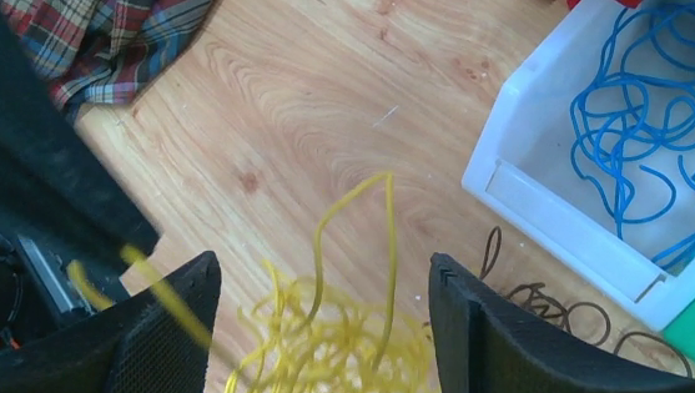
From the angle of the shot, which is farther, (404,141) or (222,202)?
(222,202)

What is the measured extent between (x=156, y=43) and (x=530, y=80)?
1.031 ft

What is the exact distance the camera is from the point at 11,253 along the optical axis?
1.342ft

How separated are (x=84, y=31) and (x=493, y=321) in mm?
413

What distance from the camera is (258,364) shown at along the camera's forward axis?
32.7 centimetres

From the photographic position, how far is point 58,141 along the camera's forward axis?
0.279 feet

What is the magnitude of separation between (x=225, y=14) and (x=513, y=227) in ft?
0.947

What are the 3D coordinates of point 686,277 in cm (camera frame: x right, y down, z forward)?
(14.4, 3.4, 22.6)

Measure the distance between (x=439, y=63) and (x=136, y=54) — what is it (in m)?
0.253

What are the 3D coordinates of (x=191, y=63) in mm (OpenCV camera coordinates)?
(-126, -108, 432)

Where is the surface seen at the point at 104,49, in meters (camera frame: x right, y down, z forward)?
(-0.195, -0.118, 0.429)

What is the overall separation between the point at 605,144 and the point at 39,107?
0.297 meters

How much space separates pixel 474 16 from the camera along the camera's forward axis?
1.201 feet

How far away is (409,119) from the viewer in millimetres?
355

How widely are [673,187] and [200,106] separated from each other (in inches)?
12.62

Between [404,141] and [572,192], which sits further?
[404,141]

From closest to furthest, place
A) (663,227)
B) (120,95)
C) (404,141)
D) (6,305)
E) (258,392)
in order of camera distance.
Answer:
1. (663,227)
2. (258,392)
3. (404,141)
4. (6,305)
5. (120,95)

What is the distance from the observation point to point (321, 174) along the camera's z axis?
0.361 m

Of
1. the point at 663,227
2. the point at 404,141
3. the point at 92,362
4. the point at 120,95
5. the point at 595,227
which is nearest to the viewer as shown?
the point at 92,362

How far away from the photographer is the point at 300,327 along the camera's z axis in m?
0.322

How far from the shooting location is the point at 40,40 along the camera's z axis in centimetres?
40.7

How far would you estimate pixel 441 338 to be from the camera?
0.440 ft

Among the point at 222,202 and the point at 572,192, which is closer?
the point at 572,192
